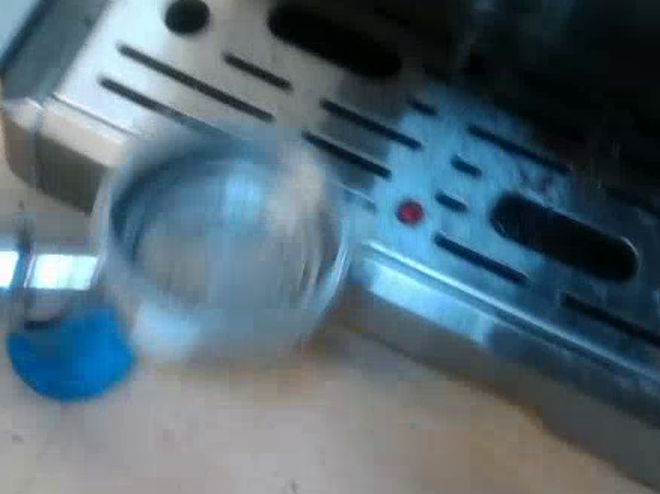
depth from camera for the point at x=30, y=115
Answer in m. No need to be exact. Roughly 0.35 m.
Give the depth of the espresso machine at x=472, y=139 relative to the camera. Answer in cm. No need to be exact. Roughly 36 cm.
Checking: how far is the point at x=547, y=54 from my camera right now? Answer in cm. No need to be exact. Roughly 37 cm.
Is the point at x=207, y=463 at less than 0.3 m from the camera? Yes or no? No.
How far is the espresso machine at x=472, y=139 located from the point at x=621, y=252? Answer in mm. Roughly 69 mm.
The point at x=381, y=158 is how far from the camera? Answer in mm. Roughly 352 mm.
